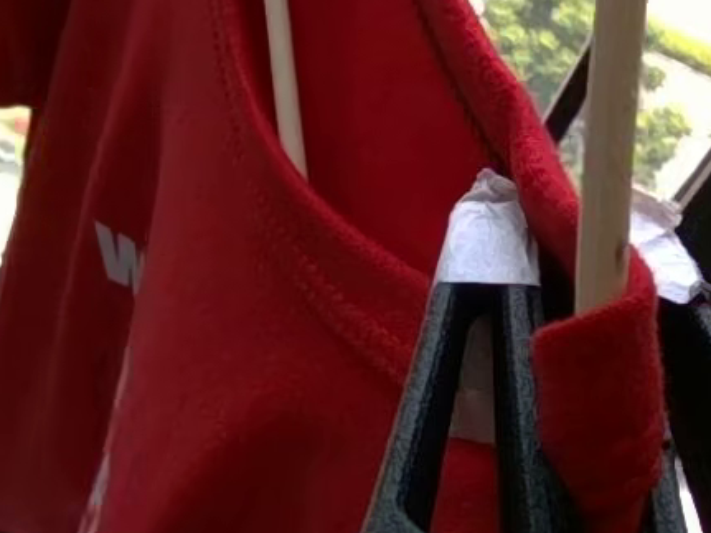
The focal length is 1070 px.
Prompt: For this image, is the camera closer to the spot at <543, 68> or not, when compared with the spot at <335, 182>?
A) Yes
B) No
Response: B

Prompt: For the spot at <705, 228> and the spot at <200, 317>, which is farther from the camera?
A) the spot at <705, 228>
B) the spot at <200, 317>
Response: A

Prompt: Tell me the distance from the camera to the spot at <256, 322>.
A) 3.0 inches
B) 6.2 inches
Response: B

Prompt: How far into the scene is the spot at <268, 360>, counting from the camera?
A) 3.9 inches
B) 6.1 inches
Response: B

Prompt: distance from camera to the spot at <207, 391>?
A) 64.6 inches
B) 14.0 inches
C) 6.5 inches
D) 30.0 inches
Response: C

